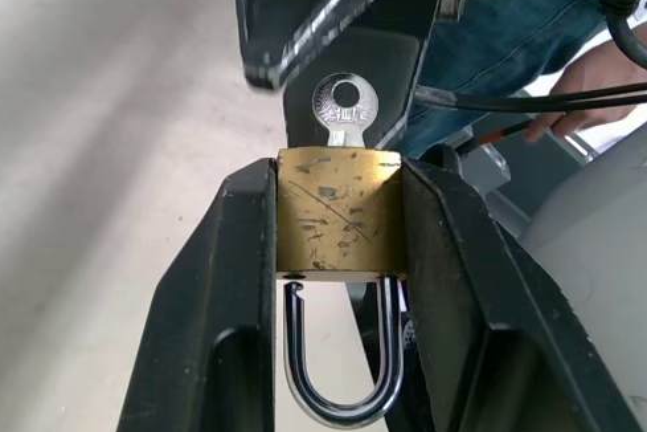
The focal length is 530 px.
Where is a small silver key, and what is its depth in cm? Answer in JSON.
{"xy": [345, 122], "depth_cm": 11.2}
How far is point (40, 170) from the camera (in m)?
0.190
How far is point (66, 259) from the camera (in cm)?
18.0
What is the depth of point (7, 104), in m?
0.196
